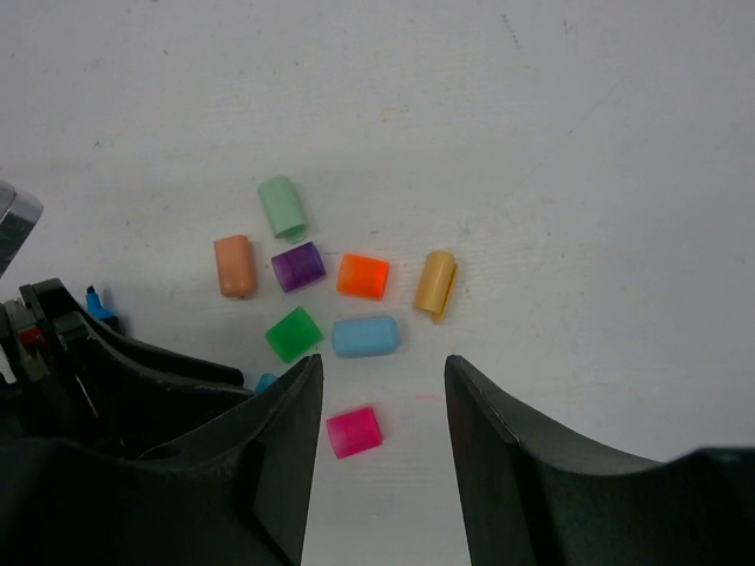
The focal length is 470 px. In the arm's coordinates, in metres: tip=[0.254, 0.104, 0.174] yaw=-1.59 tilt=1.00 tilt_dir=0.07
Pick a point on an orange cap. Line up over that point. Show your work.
Orange cap: at (362, 276)
Where the gripper would land: (420, 345)
Gap right in the picture ≈ -0.037 m
Gap up in the picture ≈ 0.045 m
Picture right, in the arm's axes = (cos(yaw), sin(yaw)) = (cos(-1.59), sin(-1.59)) = (-0.019, -1.000)
Picture up, in the arm's axes = (-sin(yaw), cos(yaw)) = (1.000, -0.019)
Move = gap right × picture right + gap up × picture up = -0.037 × (-0.019, -1.000) + 0.045 × (1.000, -0.019) = (0.046, 0.036) m
Goal = tip + move = (0.254, 0.104) + (0.046, 0.036) = (0.300, 0.140) m
Length of the move = √(0.046² + 0.036²) = 0.058 m
Lined up before moving (within 0.02 m)? 0.058 ≥ 0.02, so no
